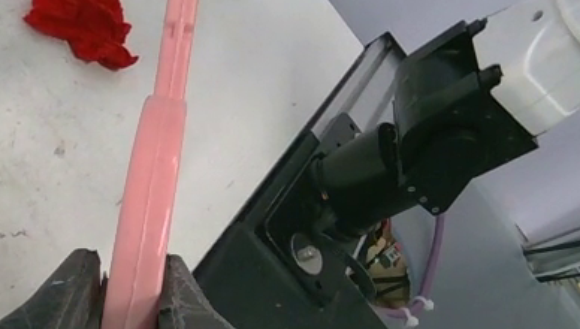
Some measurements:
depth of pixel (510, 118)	0.404 m
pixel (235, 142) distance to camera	0.449 m
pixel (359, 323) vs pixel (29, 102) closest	pixel (29, 102)
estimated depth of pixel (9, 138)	0.301 m
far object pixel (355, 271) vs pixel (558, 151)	pixel (558, 151)
